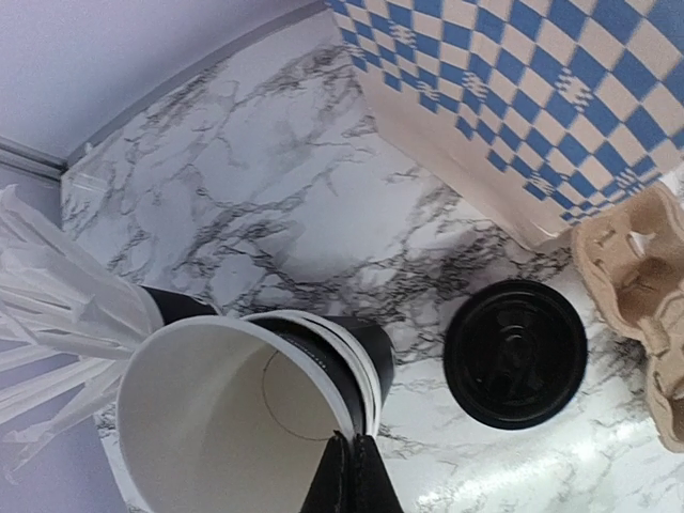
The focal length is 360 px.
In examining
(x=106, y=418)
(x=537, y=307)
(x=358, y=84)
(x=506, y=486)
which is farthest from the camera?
(x=106, y=418)

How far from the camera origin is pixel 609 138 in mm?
87

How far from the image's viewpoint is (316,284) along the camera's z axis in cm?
28.8

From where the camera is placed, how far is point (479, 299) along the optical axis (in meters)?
0.205

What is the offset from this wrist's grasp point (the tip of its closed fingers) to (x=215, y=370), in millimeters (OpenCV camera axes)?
(-59, -7, 52)

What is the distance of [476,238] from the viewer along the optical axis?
261 millimetres

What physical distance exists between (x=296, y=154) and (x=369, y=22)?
0.180 m

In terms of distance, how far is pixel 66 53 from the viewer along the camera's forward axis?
262 mm

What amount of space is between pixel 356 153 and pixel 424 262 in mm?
107

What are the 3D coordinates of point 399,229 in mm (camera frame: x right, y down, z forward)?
(39, -27, 277)

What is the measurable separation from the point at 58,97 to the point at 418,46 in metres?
0.445

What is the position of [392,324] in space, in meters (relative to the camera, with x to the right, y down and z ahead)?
(0.033, 0.046, 0.270)

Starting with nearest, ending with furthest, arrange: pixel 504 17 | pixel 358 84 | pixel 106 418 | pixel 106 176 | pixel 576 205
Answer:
pixel 504 17, pixel 576 205, pixel 358 84, pixel 106 418, pixel 106 176

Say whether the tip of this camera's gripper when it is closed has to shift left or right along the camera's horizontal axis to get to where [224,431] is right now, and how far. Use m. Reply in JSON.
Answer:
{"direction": "left", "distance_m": 0.058}

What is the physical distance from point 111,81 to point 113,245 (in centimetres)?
20.3

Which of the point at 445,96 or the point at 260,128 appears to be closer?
the point at 445,96

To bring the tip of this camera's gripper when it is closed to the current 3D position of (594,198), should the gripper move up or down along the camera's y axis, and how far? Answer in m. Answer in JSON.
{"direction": "up", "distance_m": 0.078}

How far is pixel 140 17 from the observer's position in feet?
0.890

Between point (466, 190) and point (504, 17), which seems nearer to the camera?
point (504, 17)

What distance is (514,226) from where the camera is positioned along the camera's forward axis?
0.233m

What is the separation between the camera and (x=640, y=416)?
0.210 m

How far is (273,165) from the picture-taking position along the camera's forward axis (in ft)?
1.016

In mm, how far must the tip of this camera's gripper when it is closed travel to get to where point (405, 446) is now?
193

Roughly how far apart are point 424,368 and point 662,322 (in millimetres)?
181

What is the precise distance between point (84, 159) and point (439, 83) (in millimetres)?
473

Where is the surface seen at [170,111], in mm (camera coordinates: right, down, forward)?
(-203, -173, 353)

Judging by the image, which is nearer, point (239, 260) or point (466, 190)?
point (466, 190)
